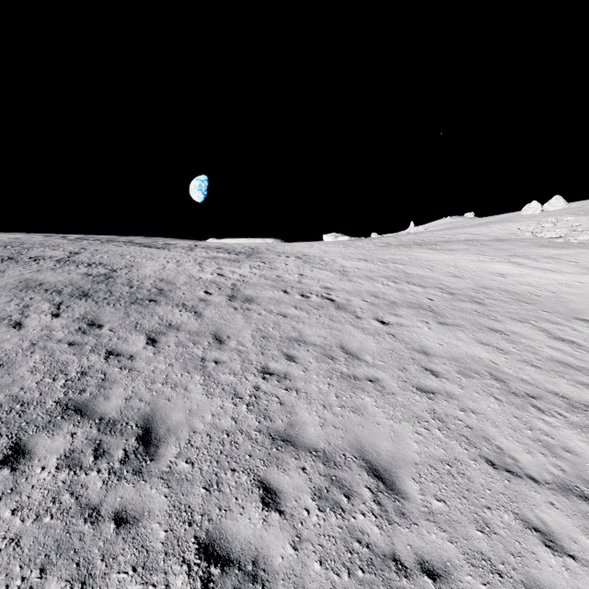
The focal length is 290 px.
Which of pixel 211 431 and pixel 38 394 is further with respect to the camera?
pixel 38 394

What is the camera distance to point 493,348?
996 cm

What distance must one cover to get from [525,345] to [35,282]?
2024cm

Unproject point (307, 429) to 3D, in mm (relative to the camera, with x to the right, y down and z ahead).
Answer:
(270, 2725, 5953)

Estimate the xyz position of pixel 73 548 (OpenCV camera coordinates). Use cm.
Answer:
(-273, 313, 363)

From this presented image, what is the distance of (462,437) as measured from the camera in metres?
6.12

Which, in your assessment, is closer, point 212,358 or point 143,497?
point 143,497

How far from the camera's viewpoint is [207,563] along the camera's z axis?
363cm

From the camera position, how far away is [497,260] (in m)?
21.4

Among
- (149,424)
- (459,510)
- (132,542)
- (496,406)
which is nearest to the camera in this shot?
(132,542)

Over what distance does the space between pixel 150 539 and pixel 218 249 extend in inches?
1099

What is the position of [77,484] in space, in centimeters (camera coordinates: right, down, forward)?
(-324, 284, 440)

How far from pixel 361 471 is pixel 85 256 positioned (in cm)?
2341

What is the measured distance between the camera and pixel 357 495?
471cm

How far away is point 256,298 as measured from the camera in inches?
528

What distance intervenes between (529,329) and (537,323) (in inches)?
35.7

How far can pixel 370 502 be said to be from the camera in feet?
15.1

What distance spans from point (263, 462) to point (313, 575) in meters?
1.76

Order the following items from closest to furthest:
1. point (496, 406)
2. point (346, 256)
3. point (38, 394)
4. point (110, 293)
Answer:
point (38, 394)
point (496, 406)
point (110, 293)
point (346, 256)

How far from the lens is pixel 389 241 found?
3497 centimetres

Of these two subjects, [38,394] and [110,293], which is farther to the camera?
[110,293]

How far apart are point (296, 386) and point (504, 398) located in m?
5.26

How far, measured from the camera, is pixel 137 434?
212 inches
